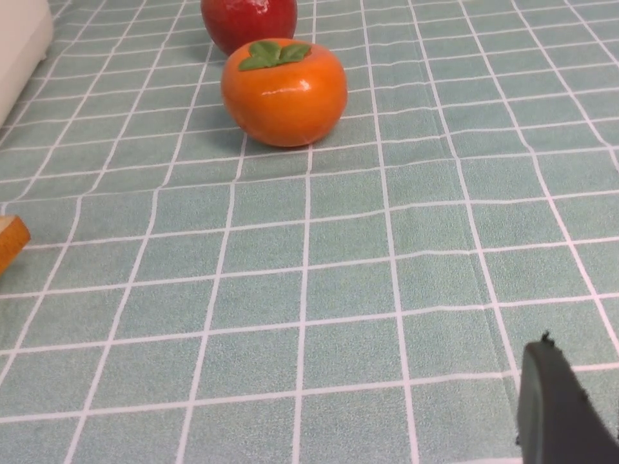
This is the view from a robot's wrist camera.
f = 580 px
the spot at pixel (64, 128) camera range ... 48cm
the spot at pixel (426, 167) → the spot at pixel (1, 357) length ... 25cm
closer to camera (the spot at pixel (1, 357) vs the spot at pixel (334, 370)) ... the spot at pixel (334, 370)
